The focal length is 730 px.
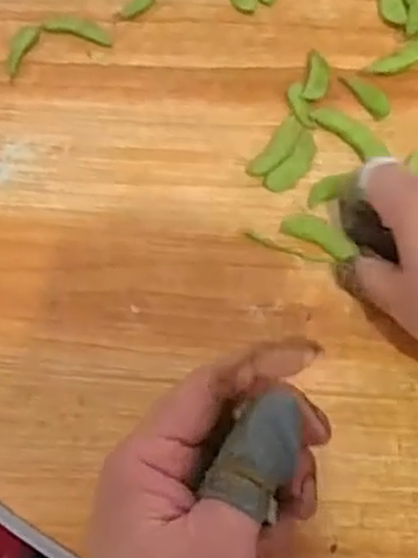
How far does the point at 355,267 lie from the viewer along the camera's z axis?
33.3 cm

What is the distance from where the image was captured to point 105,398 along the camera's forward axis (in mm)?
336

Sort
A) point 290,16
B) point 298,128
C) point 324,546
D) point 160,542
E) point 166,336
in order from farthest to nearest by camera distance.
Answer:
point 290,16
point 298,128
point 166,336
point 324,546
point 160,542

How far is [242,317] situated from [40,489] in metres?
0.117

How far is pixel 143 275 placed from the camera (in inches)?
14.27

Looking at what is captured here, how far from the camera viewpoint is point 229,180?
387 millimetres

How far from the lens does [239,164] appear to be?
1.283 ft

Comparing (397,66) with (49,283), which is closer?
(49,283)

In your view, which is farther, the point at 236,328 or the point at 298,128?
the point at 298,128

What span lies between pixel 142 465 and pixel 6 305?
5.52 inches

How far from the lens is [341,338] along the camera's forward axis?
13.43 inches

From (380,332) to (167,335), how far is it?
10.0cm

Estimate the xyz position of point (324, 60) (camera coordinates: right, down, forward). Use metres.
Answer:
(0.065, -0.124, 0.410)

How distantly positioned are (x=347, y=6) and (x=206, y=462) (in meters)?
0.303

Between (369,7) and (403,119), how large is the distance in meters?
0.085

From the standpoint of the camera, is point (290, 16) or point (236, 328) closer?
point (236, 328)

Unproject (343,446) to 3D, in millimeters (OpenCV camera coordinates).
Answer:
(58, 72, 317)

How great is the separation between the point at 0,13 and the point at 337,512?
13.91 inches

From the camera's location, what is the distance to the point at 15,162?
39.7 centimetres

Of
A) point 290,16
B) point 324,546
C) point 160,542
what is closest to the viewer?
point 160,542

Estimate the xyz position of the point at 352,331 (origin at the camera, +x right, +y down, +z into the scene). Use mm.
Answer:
(67, 25, 343)

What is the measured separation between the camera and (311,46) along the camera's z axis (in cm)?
42.3

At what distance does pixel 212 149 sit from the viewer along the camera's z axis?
397 mm
